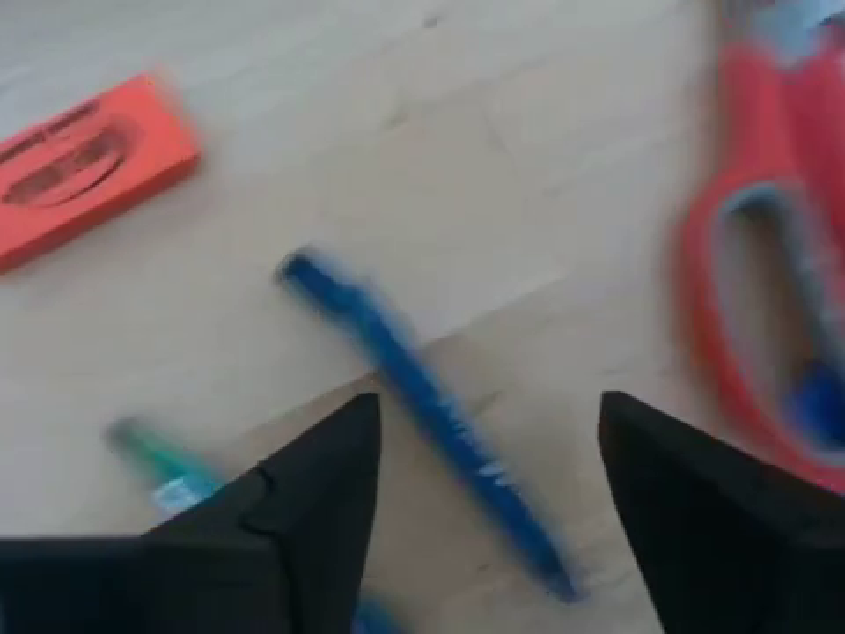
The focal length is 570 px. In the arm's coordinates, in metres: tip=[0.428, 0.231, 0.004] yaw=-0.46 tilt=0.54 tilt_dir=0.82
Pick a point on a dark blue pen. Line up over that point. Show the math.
Dark blue pen: at (437, 412)
Where the gripper would land: (489, 421)
Offset right in the picture ~ -0.010 m
Offset up in the picture ~ 0.002 m
Picture right, in the arm's axes = (cos(yaw), sin(yaw)) = (cos(-0.46), sin(-0.46)) = (0.896, -0.444)
Picture up, in the arm's axes = (-sin(yaw), cos(yaw)) = (0.444, 0.896)
Move = offset right * picture right + offset up * picture up = -0.010 * (0.896, -0.444) + 0.002 * (0.444, 0.896) = (-0.008, 0.006) m
New position = tip + move = (0.428, 0.231) + (-0.008, 0.006) = (0.420, 0.237) m
Distance to move = sqrt((-0.008)**2 + 0.006**2) = 0.010 m
Lined up to begin with (within 0.02 m)? 0.010 < 0.02, so yes
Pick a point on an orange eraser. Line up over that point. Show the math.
Orange eraser: at (58, 168)
Where the gripper would land: (489, 421)
Offset right in the picture ~ -0.080 m
Offset up in the picture ~ 0.045 m
Picture right, in the arm's axes = (cos(yaw), sin(yaw)) = (cos(-0.46), sin(-0.46)) = (0.896, -0.444)
Picture up, in the arm's axes = (-sin(yaw), cos(yaw)) = (0.444, 0.896)
Move = offset right * picture right + offset up * picture up = -0.080 * (0.896, -0.444) + 0.045 * (0.444, 0.896) = (-0.052, 0.076) m
New position = tip + move = (0.428, 0.231) + (-0.052, 0.076) = (0.376, 0.307) m
Distance to move = sqrt((-0.052)**2 + 0.076**2) = 0.092 m
Lined up to begin with (within 0.02 m)? 0.092 >= 0.02, so no
